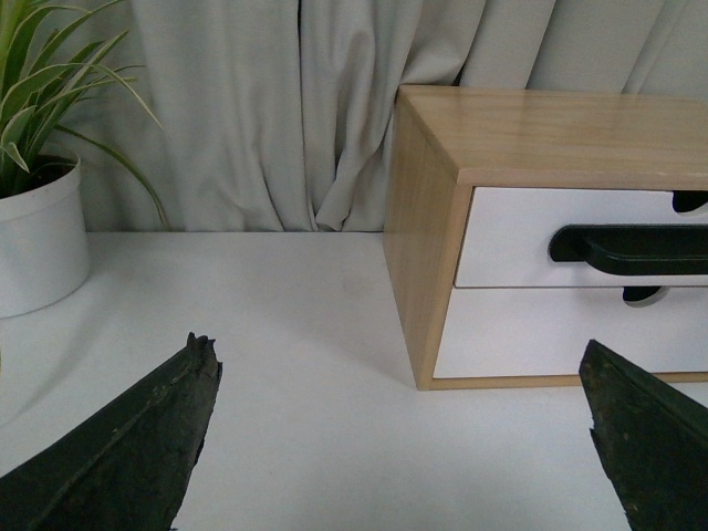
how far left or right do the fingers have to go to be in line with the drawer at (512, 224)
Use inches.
Right by 3.8 in.
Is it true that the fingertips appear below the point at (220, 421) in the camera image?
No.
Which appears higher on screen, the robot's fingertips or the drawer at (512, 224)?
The drawer at (512, 224).
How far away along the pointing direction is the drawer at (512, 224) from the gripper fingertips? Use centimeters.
19.5 cm.
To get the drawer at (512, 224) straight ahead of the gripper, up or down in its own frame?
Down.
